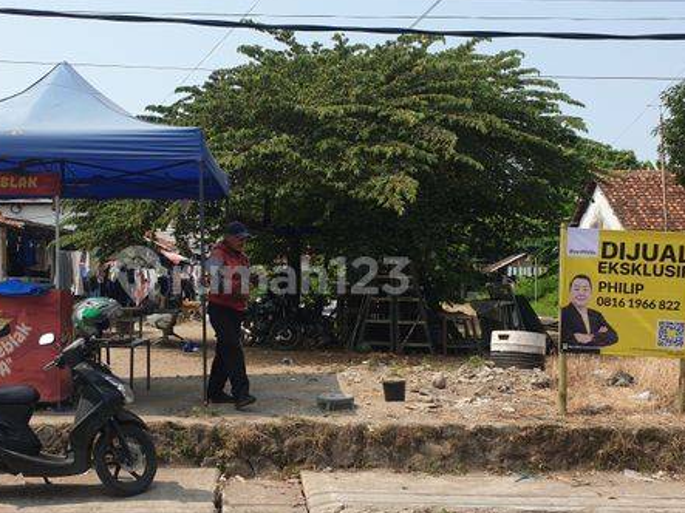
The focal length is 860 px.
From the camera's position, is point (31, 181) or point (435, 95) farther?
point (435, 95)

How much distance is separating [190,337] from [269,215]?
4.35 m

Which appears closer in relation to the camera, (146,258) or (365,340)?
(365,340)

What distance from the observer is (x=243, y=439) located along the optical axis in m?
7.26

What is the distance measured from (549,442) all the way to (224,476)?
279 centimetres

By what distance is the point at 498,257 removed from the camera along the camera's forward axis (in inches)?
661

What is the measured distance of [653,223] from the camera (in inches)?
1263

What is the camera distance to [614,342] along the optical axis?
8.12 metres

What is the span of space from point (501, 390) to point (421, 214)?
5.72 metres

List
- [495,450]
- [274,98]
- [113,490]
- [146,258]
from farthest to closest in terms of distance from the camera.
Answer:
[146,258] → [274,98] → [495,450] → [113,490]

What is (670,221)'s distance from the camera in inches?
1235

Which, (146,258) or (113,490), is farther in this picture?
(146,258)

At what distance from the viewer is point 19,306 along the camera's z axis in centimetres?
748

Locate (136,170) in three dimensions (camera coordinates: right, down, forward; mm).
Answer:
(-2278, -954, 9381)

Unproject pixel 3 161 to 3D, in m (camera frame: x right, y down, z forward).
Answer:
(-3.62, -1.02, 8.93)

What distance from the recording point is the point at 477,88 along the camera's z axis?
15.2 metres

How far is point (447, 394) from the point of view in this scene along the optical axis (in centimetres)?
942

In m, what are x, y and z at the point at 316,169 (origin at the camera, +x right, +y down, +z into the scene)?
(-0.42, -1.37, 13.48)

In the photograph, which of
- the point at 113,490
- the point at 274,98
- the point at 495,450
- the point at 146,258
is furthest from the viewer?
the point at 146,258

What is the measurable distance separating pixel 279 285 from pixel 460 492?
33.0ft

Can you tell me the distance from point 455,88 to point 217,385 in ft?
27.9

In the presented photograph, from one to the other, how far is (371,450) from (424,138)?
7493mm

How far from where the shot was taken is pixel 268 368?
12.1 meters
